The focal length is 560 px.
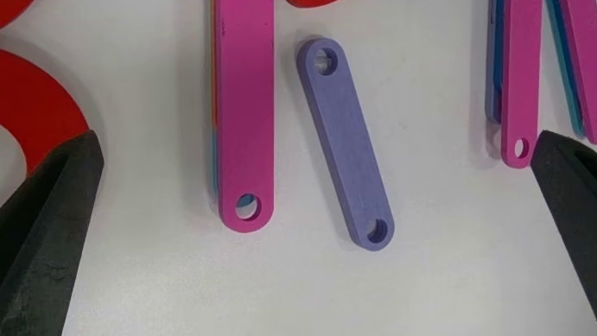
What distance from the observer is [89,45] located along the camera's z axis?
17.2 cm

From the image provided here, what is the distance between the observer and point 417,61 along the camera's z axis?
234 mm

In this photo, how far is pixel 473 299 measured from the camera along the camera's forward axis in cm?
26.6

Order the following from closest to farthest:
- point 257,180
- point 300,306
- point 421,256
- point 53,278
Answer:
point 53,278, point 257,180, point 300,306, point 421,256

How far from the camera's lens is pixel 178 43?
186mm

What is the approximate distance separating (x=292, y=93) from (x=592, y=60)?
6.22 inches

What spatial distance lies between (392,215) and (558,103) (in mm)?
112

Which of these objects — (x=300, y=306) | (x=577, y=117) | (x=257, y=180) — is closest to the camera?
(x=257, y=180)

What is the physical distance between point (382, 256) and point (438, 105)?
6.9 centimetres

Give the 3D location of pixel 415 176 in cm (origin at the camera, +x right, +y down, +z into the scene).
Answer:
(5.0, 0.4, 24.1)

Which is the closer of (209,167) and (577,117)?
(209,167)

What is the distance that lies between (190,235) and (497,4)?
166mm

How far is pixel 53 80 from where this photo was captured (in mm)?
161

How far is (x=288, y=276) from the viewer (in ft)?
0.712

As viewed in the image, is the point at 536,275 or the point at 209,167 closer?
the point at 209,167

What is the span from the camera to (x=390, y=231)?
22.7 cm

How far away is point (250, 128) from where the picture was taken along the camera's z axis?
191mm

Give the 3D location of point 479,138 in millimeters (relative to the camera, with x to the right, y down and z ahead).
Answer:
(82, -13, 256)

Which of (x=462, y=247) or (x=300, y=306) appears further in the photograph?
(x=462, y=247)

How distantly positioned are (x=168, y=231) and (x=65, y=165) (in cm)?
8.9

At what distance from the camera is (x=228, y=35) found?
183 millimetres

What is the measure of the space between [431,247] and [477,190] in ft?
0.116

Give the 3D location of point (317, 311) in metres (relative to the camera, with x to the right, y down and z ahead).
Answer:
(0.008, 0.058, 0.225)
